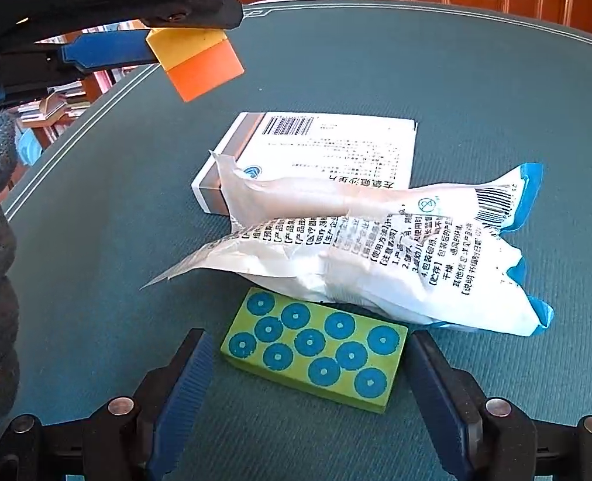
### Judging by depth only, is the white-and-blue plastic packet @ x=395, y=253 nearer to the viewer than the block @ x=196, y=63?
yes

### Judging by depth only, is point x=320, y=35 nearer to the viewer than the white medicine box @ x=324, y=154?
no

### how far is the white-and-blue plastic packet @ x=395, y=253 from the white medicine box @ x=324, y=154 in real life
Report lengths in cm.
Just about 7.8 centimetres.

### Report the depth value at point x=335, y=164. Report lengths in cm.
It's about 15.8 centimetres away.

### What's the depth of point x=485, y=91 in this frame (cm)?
I'd estimate 21.3 centimetres.

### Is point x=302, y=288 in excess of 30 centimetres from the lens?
no

